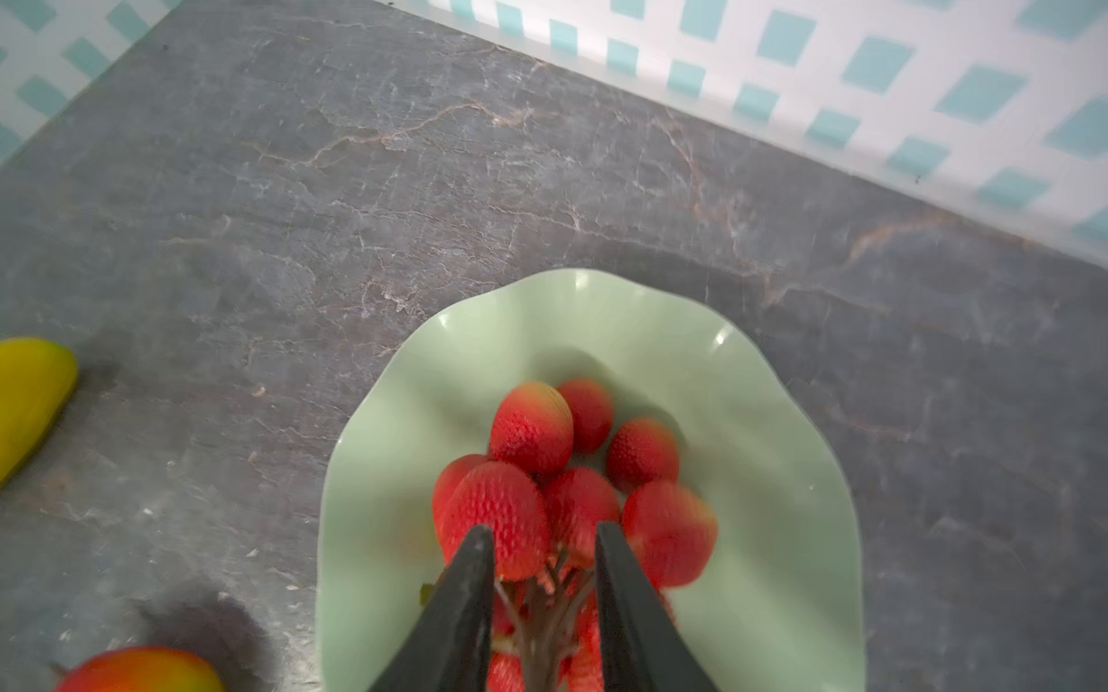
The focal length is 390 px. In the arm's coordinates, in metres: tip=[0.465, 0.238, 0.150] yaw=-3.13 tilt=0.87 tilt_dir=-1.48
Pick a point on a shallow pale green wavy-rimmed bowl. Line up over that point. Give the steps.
Shallow pale green wavy-rimmed bowl: pixel (780, 480)
Spot straight below the gripper: (560, 542)
Gap right in the image ≈ 0.098 m
Gap up in the image ≈ 0.023 m
Image right, in the arm's axes = (cos(yaw), sin(yaw)) = (cos(-3.13), sin(-3.13)) = (-1.000, -0.012)
Image up, in the arm's axes = (-sin(yaw), cos(yaw)) = (0.012, -1.000)
Move = gap right × image right + gap up × image up = 0.098 × (-1.000, -0.012) + 0.023 × (0.012, -1.000) = (-0.098, -0.024) m
New position = tip + move = (0.465, 0.238) + (-0.098, -0.024) = (0.367, 0.214) m
Length of the move = √((-0.098)² + (-0.024)²) = 0.101 m
Lined up to begin with (within 0.02 m)? 0.101 ≥ 0.02, so no
